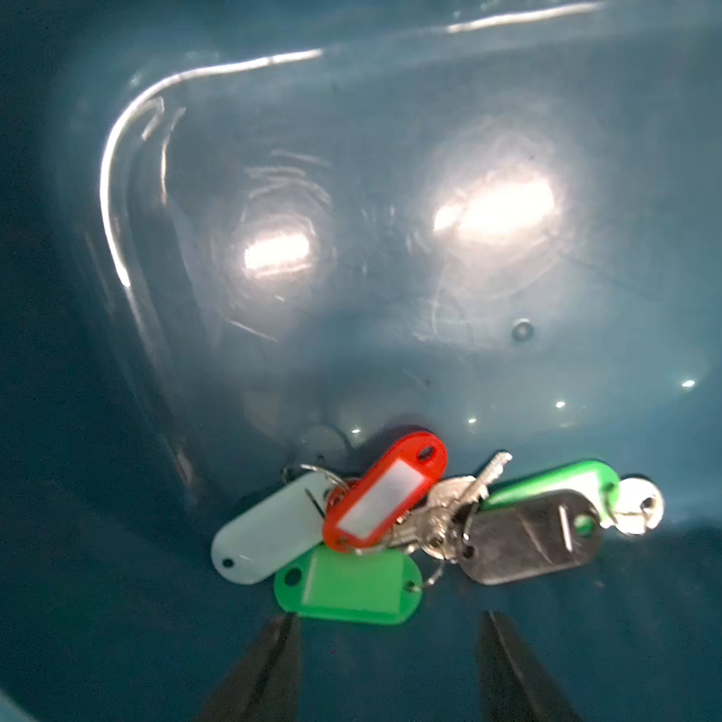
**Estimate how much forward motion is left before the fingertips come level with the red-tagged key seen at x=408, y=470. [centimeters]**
4.3 centimeters

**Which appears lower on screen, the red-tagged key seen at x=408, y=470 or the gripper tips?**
the gripper tips

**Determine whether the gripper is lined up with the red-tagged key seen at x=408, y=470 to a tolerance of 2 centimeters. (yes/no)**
yes

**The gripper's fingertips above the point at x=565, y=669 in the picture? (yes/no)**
yes

